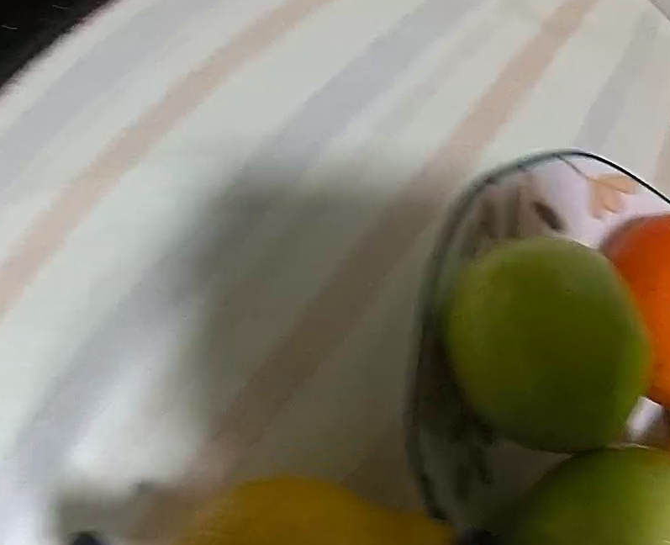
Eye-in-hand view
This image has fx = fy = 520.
Work out how far the point at x=205, y=441 is from the camera's viewpoint.
Answer:
Roughly 5.3 inches.
Identify whichever of the point at x=25, y=521 and the point at x=388, y=80 lies farther from the camera.
Answer:
The point at x=388, y=80, it's more distant.
Depth reading at the point at x=538, y=161?
Answer:
About 6.1 inches.
Next: the point at x=275, y=62 or the point at x=37, y=182, which is closer to the camera?
Answer:
Should be the point at x=37, y=182.
How far away from the viewer does the point at x=102, y=39 sit?
Answer:
I'd say 6.6 inches.
What's the distance between the point at x=275, y=62 and the point at x=388, y=80?
Answer:
Best guess: 1.6 inches.
